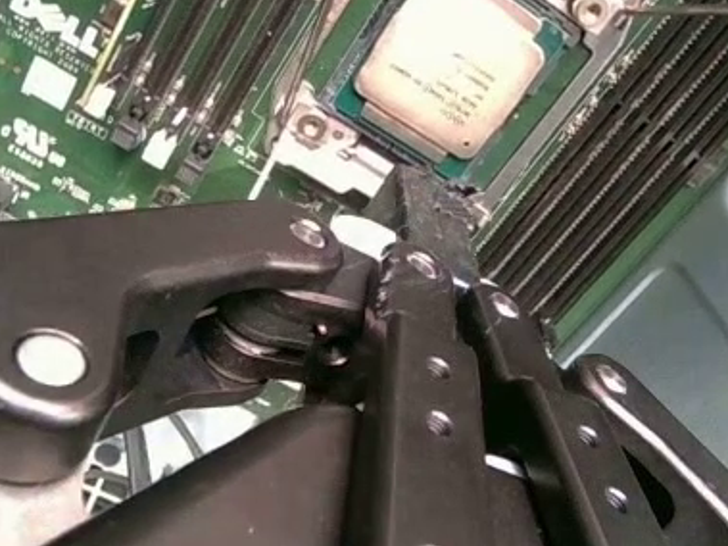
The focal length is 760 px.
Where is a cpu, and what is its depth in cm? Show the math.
Pixel: (458, 60)
Opposite edges: (391, 16), (518, 103)
Size in the image = sqrt((518 - 391)^2 + (103 - 16)^2) = 154 px
Actual size: about 4.3 cm
Depth = focal length * actual size / size in the image = 760 * 4.3 / 154 = 21.2 cm
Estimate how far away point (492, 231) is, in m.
0.242
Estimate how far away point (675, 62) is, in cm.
21.6
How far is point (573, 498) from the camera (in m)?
0.083
